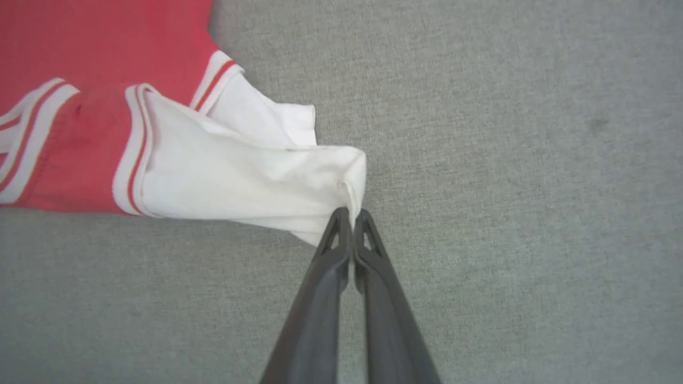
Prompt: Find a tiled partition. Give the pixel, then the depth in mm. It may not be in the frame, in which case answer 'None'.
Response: None

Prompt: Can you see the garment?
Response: Yes

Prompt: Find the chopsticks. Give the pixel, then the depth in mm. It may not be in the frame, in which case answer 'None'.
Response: None

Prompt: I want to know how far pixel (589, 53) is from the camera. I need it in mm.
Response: 136

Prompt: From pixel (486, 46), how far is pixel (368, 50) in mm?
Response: 64

